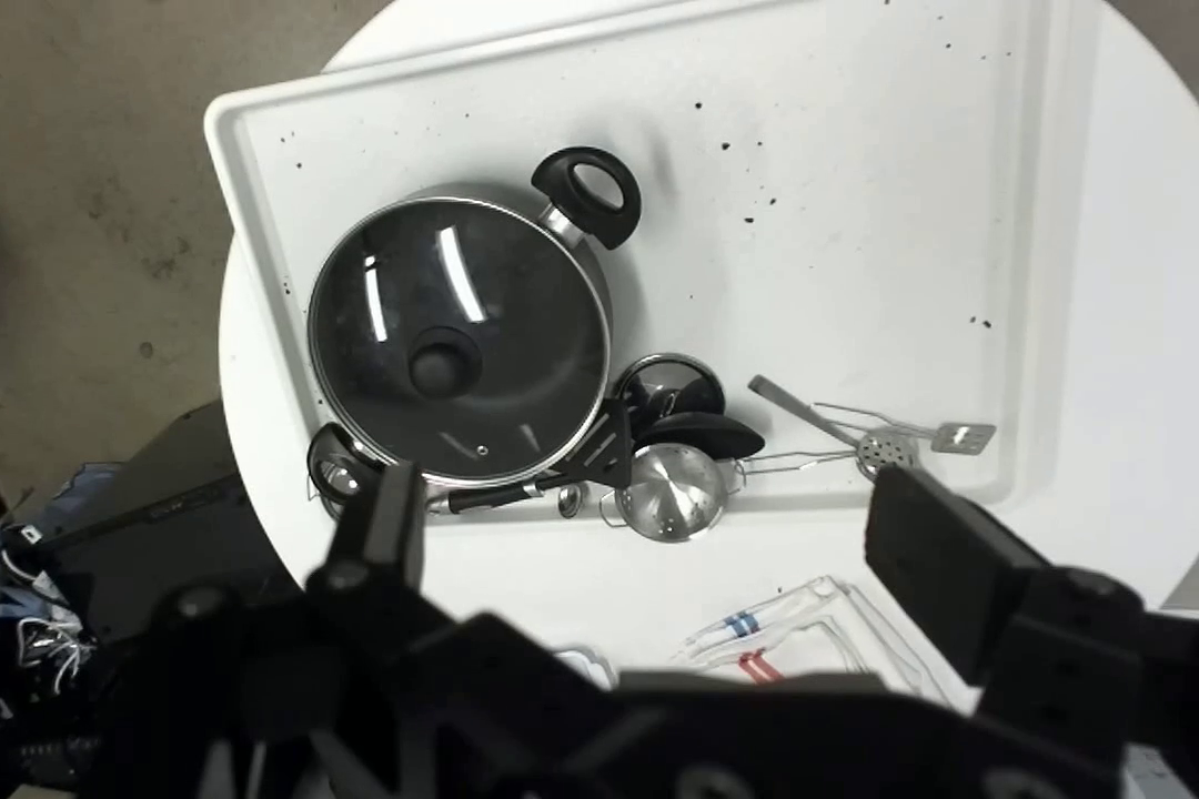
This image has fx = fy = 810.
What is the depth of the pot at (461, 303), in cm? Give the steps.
Physical size ≈ 23.8 cm
Opposite edges: (318, 277), (610, 334)
Size in the image = √((610 − 318)² + (334 − 277)²) = 298 px
Depth = focal length × physical size ÷ size in the image = 810 × 23.8 ÷ 298 = 64.7 cm
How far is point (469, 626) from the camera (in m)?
0.10
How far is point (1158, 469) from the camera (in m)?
0.68
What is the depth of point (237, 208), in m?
0.73
